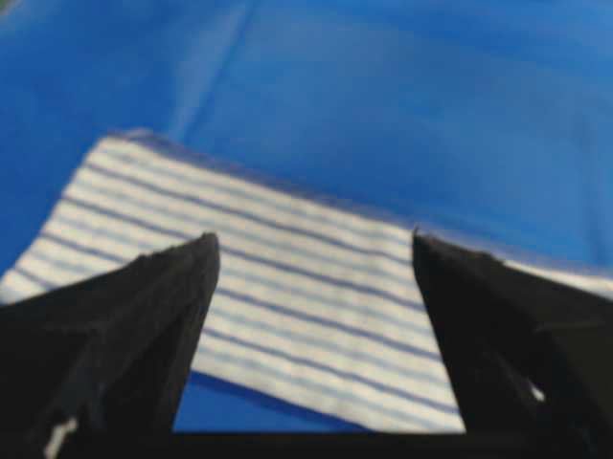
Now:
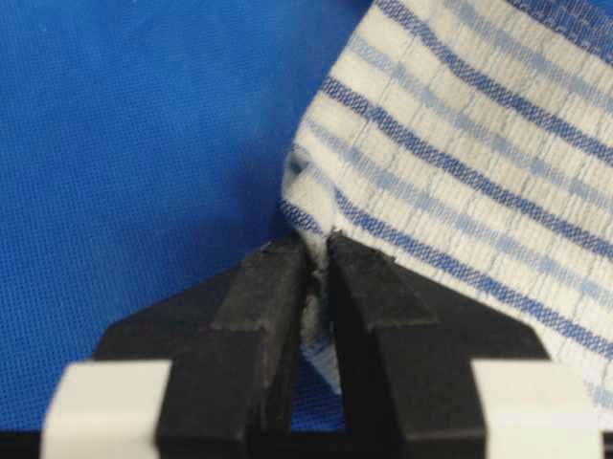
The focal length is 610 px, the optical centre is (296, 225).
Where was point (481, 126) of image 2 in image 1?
[143, 200]
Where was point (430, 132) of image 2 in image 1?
[116, 205]
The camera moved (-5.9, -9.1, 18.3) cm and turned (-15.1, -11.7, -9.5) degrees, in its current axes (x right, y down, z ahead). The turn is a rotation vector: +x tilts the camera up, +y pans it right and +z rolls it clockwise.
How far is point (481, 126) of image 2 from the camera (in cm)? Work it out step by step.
In image 1: (143, 200)
Lens distortion: small
Corrected for the turn = (143, 200) rotated by (15.1, 11.7, 9.5) degrees = (286, 21)
Parallax in x = 286 - 481 = -195 px
Pixels from centre = 286 - 296 = -10 px
Depth = (focal length × move right - pixels from centre × move ahead) / parallax = (610 × (-5.9) - (-10) × 18.3) / (-195) = (-3599 - (-183)) / (-195) = -3416 / (-195) = 17.5 cm
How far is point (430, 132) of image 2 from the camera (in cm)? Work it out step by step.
In image 1: (116, 205)
Lens distortion: small
Corrected for the turn = (116, 205) rotated by (15.1, 11.7, 9.5) degrees = (259, 23)
Parallax in x = 259 - 430 = -171 px
Pixels from centre = 259 - 296 = -37 px
Depth = (focal length × move right - pixels from centre × move ahead) / parallax = (610 × (-5.9) - (-37) × 18.3) / (-171) = (-3599 - (-677.1)) / (-171) = -2921.9 / (-171) = 17.1 cm
